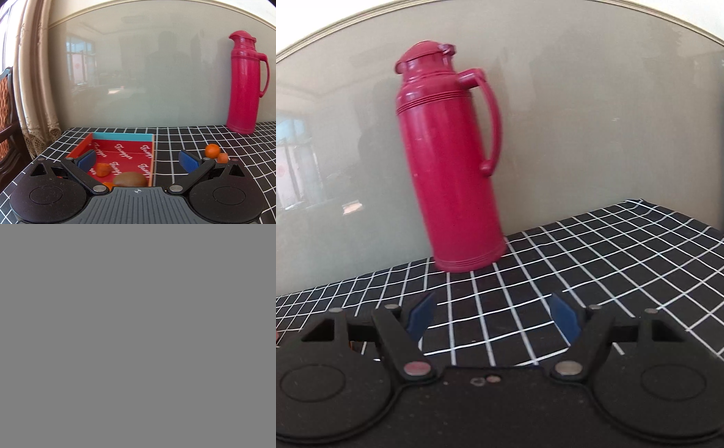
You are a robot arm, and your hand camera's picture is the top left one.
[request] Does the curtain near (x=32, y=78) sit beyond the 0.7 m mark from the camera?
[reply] No.
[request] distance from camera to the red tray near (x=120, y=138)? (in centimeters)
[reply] About 32.8 cm.
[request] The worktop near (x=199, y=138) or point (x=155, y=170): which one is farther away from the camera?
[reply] The worktop near (x=199, y=138).
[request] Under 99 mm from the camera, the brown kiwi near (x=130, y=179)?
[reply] No.
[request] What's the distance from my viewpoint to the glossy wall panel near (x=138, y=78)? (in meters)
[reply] About 0.489 m.
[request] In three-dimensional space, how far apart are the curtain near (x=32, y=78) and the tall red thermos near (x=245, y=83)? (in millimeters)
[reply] About 850 mm.
